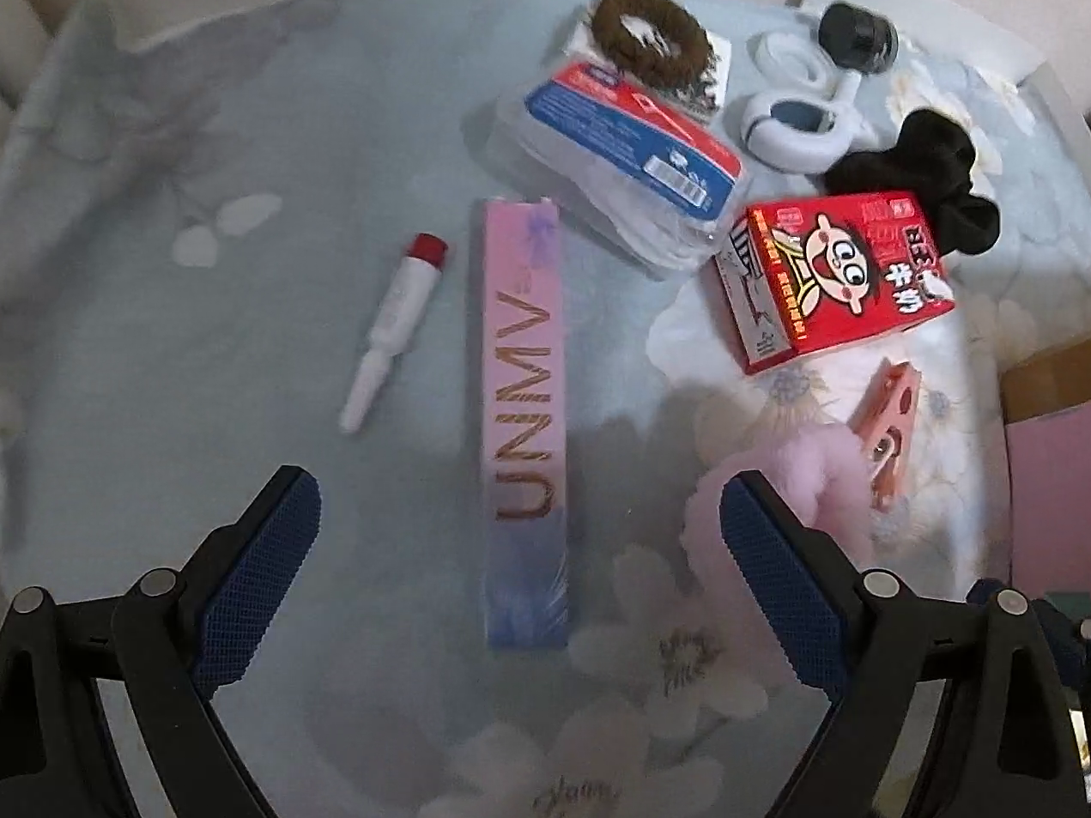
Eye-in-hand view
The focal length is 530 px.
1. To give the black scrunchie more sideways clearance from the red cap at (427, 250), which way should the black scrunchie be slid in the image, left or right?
right
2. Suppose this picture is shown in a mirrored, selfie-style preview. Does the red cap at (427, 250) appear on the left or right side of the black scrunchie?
right
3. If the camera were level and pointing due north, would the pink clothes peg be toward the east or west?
east
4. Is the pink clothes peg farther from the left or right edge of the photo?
left
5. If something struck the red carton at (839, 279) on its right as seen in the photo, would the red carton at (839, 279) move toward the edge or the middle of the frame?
the middle
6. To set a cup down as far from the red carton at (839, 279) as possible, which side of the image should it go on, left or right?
left
